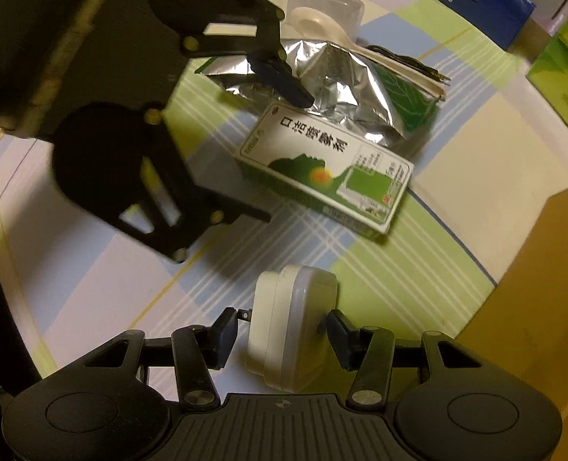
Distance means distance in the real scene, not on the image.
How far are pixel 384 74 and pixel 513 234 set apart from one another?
0.559ft

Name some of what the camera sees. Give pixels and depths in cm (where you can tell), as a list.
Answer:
- white plastic spoon (321, 26): 19.1 cm
- thin black cable (405, 62)
- checked tablecloth (104, 288): 21.3 cm
- white plug-in adapter (293, 332): 11.8 cm

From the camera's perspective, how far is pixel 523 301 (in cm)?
16.4

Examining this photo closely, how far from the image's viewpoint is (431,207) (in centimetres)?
20.1

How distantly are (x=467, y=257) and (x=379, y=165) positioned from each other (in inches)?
4.04

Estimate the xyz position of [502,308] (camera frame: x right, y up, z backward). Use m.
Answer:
(0.173, -0.058, -0.170)

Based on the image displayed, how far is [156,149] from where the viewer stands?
117 mm

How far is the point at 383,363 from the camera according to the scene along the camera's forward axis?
0.071 m

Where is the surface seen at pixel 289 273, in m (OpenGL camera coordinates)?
(0.002, -0.019, -0.127)

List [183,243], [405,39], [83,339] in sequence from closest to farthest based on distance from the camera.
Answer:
[183,243], [83,339], [405,39]

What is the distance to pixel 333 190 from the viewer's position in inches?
7.17

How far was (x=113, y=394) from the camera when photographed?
0.161 ft

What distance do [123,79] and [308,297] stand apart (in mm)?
123

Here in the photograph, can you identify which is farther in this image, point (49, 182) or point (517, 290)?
point (49, 182)

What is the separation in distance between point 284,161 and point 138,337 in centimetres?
14.4

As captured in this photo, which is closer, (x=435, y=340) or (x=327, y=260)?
(x=435, y=340)

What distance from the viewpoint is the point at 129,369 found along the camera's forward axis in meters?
0.061

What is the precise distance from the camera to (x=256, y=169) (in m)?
0.196
